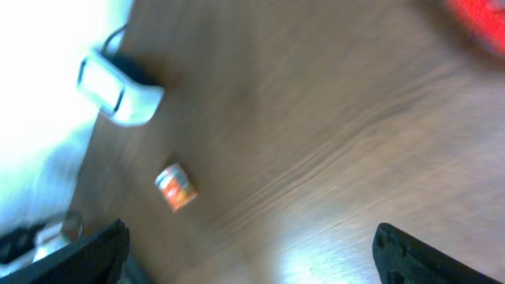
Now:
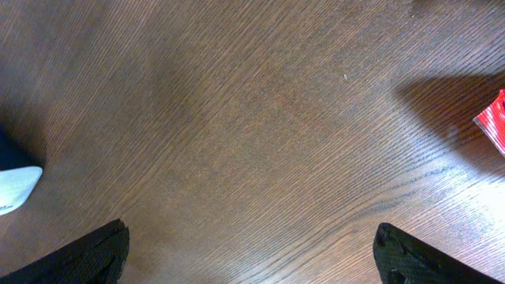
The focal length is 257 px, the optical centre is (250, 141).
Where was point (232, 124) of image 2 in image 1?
[280, 48]
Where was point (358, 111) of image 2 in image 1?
[375, 28]
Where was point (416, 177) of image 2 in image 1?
[425, 81]
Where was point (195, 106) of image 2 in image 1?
[256, 38]
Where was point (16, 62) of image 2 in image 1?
[153, 21]
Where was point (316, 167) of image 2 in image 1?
[341, 78]
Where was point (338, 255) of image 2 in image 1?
[359, 155]
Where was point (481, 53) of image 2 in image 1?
out of view
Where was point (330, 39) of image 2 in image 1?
out of view
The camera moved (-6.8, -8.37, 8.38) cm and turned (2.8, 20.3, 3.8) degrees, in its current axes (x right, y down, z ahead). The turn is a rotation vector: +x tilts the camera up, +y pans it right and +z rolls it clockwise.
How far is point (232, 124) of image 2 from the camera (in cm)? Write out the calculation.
In image 1: (280, 48)
Lens distortion: small
With the camera's turn undone = (280, 48) rotated by (-2.8, -20.3, -3.8) degrees = (182, 61)
Shift in y = 61 - 124 = -63 px
Pixels from centre = 61 - 141 = -80 px
Depth = (focal length * move down - pixels from centre * move ahead) / shift = (257 * (-8.37) - (-80) * 8.38) / (-63) = (-2151.09 - (-670.4)) / (-63) = -1480.69 / (-63) = 23.5 cm
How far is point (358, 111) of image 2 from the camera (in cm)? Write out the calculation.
In image 1: (375, 28)
Lens distortion: small
With the camera's turn undone = (375, 28) rotated by (-2.8, -20.3, -3.8) degrees = (268, 48)
Shift in x = 268 - 358 = -90 px
Pixels from centre = 268 - 250 = 18 px
Depth = (focal length * move right - pixels from centre * move ahead) / shift = (257 * (-6.8) - 18 * 8.38) / (-90) = (-1747.6 - 150.84) / (-90) = -1898.44 / (-90) = 21.1 cm
